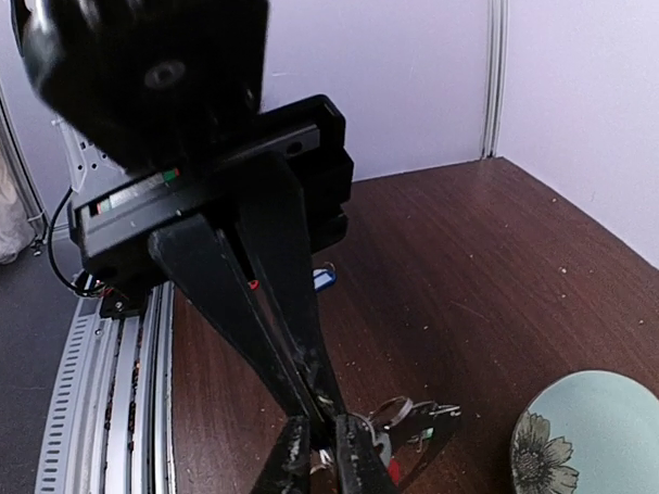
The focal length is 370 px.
If this photo were rotated a quarter turn clockwise, which part would the pale green plate at column 585, row 440 end up in, bottom or top? Answer: bottom
Say someone nudges the flower at column 540, row 456 straight away from the middle of the picture. Would it slide left or right? Answer: right
As a diptych made by cutting this image in two, which panel omits the part of the pale green plate at column 585, row 440, right or left? Answer: left
